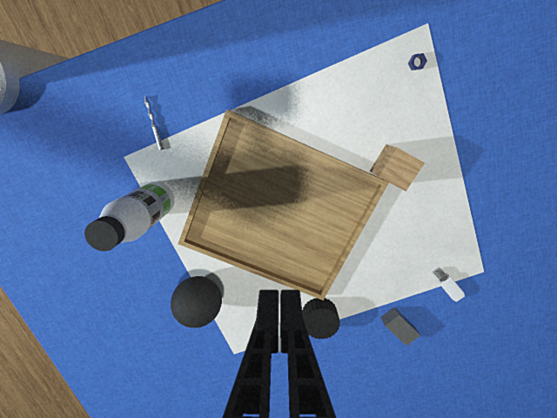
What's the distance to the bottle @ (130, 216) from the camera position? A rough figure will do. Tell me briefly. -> That's 11 inches.
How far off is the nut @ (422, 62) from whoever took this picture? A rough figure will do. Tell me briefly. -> Estimated at 13 inches.
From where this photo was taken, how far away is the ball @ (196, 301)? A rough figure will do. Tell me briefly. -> The ball @ (196, 301) sits about 14 inches away.
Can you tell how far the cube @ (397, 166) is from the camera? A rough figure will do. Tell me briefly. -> Depth: 13 inches.
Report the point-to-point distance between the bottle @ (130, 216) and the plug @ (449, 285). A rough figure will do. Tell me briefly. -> roughly 16 inches
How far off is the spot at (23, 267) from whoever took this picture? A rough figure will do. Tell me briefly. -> I'd estimate 17 inches.
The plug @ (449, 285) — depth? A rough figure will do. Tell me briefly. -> About 16 inches from the camera.
